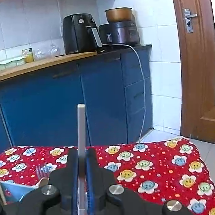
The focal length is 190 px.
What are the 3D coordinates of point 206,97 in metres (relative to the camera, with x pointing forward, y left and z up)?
(1.308, -0.774, 0.071)

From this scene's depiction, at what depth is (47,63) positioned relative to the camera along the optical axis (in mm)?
825

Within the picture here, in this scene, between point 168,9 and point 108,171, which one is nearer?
point 108,171

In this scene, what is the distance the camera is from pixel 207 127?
136.7 centimetres

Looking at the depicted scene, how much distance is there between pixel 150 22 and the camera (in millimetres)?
1408

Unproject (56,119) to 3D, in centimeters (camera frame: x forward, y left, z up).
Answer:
(94.0, 26.1, -6.1)

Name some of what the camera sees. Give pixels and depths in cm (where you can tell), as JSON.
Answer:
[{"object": "light blue holder", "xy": [17, 192], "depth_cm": 24.2}, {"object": "red flowered tablecloth", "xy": [165, 168], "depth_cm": 39.7}, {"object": "white chopstick", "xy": [81, 134]}]

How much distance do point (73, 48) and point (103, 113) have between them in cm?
49.3

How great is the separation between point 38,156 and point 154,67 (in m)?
1.301

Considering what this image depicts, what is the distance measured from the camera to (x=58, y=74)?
90.4 cm

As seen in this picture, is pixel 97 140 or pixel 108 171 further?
pixel 97 140

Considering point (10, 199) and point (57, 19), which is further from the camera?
point (57, 19)

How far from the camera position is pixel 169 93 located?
153.5 centimetres

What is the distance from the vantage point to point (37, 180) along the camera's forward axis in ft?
1.301

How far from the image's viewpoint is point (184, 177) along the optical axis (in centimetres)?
36.0

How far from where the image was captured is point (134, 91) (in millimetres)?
1440

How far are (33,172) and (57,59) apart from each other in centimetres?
61.8

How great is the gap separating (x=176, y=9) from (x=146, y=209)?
146.7 centimetres
